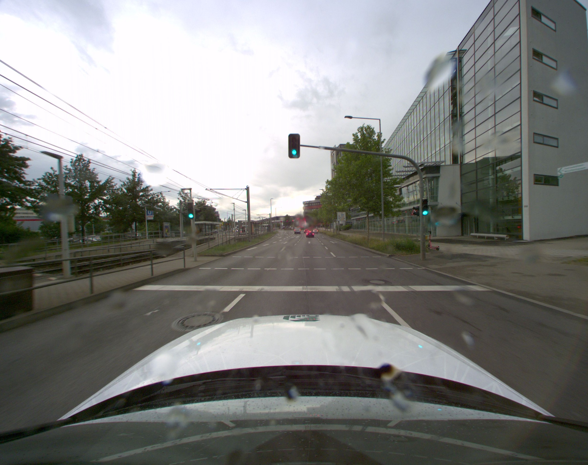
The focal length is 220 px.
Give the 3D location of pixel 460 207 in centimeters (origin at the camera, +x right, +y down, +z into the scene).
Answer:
(2024, -290, 2737)

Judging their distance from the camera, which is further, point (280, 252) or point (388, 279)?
point (280, 252)

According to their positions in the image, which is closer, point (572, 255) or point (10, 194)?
point (572, 255)

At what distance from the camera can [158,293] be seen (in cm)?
564

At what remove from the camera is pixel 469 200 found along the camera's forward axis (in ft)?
89.4

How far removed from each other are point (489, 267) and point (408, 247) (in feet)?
18.2

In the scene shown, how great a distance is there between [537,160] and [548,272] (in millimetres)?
18583

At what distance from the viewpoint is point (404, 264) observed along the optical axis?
395 inches

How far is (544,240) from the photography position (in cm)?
1685

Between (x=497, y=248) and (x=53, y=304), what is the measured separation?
1927 cm

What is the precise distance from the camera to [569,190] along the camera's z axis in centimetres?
2072

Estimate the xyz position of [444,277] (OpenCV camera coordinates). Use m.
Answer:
(4.76, 1.49, 7.13)

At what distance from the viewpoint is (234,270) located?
8709 mm

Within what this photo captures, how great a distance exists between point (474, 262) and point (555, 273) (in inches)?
101

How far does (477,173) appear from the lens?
2701 cm

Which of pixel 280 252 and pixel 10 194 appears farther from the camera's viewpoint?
pixel 10 194

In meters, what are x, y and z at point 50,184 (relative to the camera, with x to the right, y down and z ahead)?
(-31.80, -5.86, 28.23)

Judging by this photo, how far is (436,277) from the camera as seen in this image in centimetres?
727

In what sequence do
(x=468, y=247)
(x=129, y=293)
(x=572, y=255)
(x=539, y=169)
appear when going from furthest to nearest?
(x=539, y=169) → (x=468, y=247) → (x=572, y=255) → (x=129, y=293)

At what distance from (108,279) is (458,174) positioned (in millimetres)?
33995

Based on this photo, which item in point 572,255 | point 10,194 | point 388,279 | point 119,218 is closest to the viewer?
point 388,279

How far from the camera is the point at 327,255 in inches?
560

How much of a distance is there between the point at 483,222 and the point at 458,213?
5.39m
